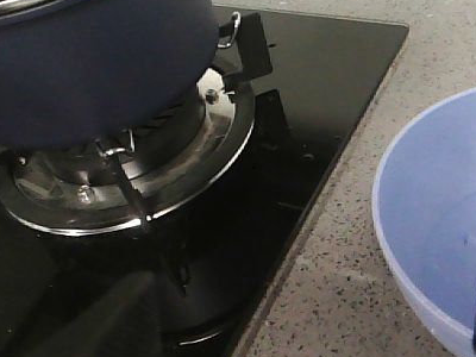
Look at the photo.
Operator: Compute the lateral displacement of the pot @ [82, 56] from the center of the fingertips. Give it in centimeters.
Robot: Should be 11.1 cm to the left.
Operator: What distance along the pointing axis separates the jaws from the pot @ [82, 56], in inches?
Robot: It's 6.9 in.
